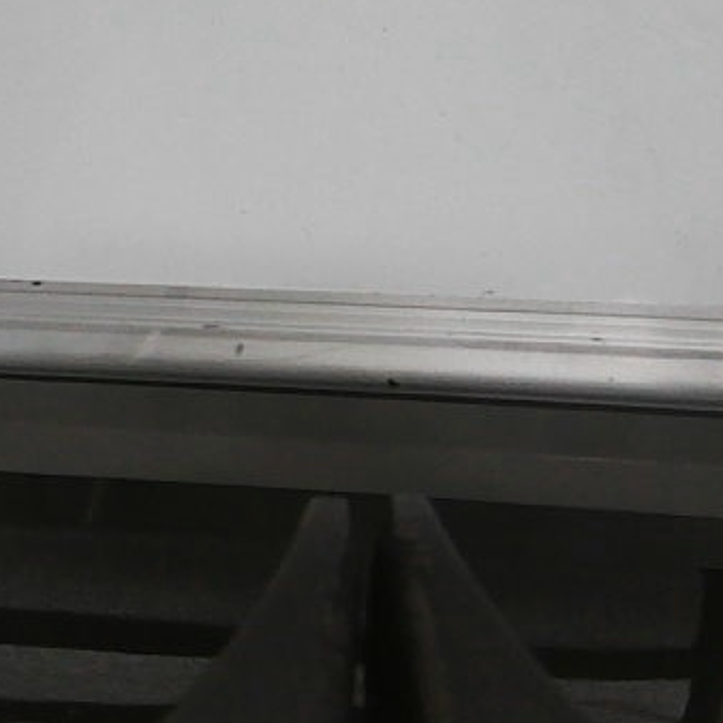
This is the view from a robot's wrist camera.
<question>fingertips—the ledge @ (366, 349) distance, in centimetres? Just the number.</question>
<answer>11.0</answer>
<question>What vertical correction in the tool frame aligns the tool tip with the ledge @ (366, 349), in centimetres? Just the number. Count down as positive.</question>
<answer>2.2</answer>
